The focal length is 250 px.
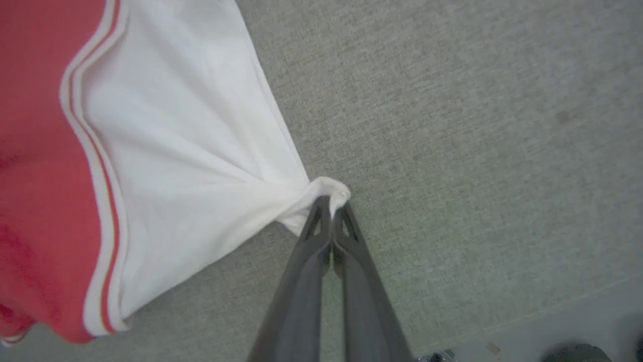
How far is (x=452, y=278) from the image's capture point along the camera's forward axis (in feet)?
0.335

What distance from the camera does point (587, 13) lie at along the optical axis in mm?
92

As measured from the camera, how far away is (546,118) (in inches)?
3.84

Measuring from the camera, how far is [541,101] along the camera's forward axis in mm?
98

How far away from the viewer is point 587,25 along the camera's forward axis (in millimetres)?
91

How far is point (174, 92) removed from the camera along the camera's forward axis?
0.112 metres

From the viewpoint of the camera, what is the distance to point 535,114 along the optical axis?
98 millimetres

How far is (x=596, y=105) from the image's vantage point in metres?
0.095
